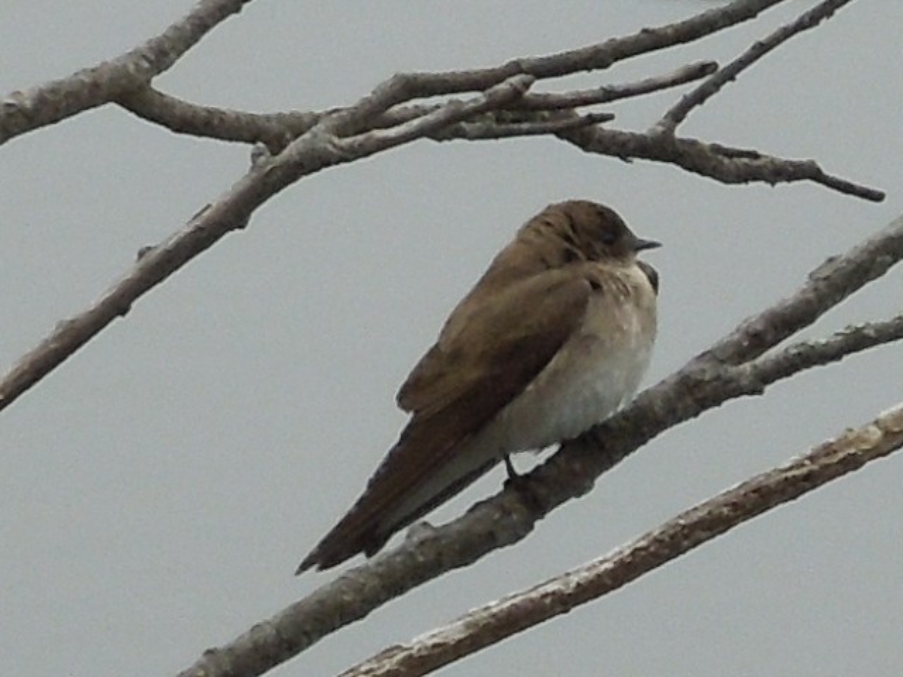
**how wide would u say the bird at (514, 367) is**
4.6cm

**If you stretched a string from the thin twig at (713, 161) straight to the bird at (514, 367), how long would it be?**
Close to 7.3cm.

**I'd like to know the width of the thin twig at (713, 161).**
Best guess: 0.7cm.

